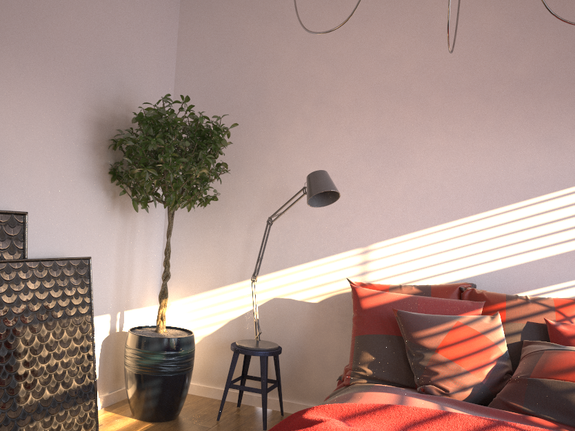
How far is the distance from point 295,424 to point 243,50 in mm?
2828

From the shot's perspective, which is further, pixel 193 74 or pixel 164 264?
pixel 193 74

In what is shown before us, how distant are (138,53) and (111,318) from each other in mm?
1733

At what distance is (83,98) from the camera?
354cm

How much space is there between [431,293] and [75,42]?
2474 millimetres

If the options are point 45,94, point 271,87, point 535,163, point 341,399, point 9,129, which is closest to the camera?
point 341,399

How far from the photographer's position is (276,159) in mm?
4216

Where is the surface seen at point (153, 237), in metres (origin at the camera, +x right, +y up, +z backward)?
(-0.96, -0.16, -4.35)

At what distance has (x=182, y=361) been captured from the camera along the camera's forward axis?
3.68 m

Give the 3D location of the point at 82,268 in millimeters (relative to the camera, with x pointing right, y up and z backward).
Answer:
(-1134, -291, -3344)

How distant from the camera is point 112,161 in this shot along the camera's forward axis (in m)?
3.84

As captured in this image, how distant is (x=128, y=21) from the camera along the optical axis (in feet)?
12.9

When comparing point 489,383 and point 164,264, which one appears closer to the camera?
point 489,383

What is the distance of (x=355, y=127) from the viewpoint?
159 inches

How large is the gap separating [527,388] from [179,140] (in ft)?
8.31

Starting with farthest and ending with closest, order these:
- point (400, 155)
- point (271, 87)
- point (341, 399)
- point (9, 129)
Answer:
point (271, 87), point (400, 155), point (9, 129), point (341, 399)

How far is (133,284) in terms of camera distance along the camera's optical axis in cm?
414

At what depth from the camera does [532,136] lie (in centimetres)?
370

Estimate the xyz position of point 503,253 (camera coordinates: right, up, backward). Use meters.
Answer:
(1.31, -0.23, -3.72)

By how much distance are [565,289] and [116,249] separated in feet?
9.09

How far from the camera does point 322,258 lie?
13.4 ft

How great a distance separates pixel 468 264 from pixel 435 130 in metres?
0.86

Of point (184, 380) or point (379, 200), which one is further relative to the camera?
point (379, 200)
